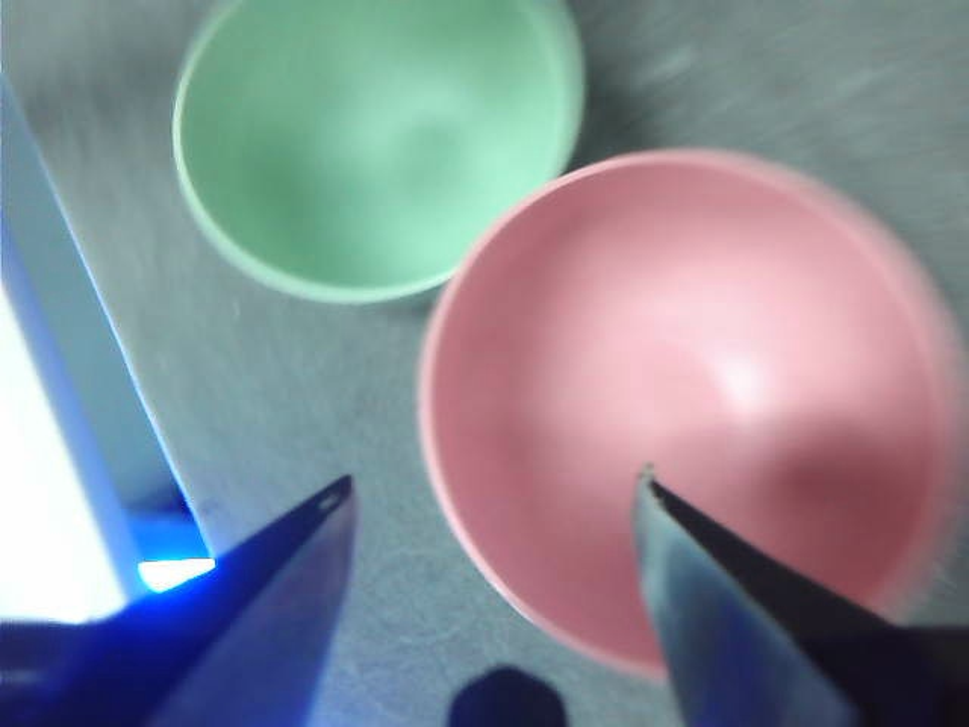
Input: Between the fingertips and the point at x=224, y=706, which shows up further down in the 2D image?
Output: The point at x=224, y=706.
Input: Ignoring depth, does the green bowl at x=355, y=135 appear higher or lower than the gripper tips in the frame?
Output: Higher.
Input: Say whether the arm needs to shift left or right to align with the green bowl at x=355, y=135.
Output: left
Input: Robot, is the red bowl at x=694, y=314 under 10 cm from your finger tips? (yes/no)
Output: No.
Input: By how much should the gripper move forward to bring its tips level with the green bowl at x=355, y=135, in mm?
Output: 205
